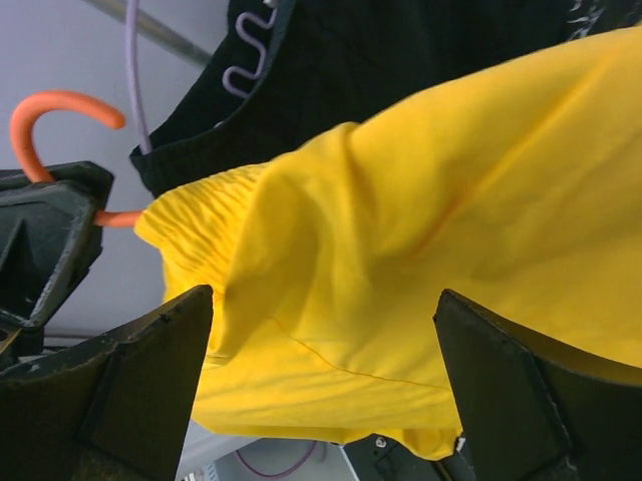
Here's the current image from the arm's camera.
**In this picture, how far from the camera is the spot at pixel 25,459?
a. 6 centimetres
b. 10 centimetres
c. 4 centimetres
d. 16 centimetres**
a

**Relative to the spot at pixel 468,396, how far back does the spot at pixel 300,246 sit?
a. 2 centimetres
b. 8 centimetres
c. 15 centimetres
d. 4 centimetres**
d

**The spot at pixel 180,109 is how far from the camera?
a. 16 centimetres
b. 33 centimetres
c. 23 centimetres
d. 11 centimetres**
b

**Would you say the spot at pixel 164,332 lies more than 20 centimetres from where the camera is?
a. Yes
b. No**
b

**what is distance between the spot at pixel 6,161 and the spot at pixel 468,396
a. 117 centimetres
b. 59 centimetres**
b

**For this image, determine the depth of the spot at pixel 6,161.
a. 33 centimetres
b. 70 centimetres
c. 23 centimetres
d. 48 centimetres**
d

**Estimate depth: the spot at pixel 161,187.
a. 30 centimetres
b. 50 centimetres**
a

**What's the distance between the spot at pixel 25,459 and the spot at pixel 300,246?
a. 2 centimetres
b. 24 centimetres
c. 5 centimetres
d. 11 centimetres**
d

